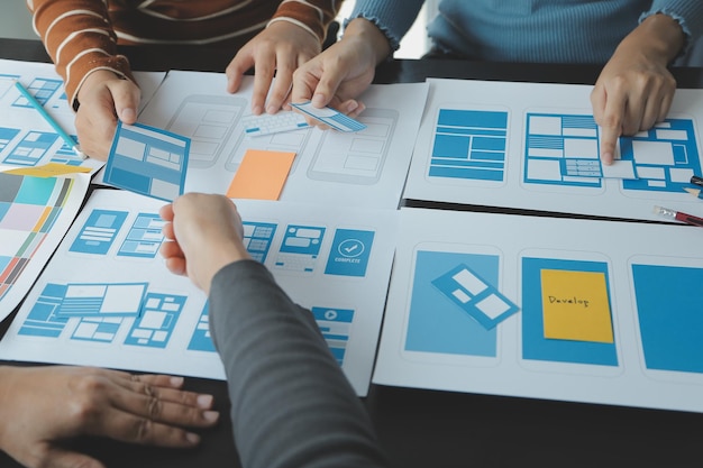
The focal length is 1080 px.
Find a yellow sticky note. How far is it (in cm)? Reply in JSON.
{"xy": [576, 305], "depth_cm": 105.1}
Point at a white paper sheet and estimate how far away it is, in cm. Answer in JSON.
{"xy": [315, 147], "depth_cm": 129.3}
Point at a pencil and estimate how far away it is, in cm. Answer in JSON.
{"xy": [49, 119], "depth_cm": 137.1}
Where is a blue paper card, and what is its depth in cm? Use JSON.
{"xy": [475, 296], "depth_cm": 107.0}
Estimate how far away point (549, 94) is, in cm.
134.2
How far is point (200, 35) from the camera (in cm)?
164.4
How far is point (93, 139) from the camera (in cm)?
130.7
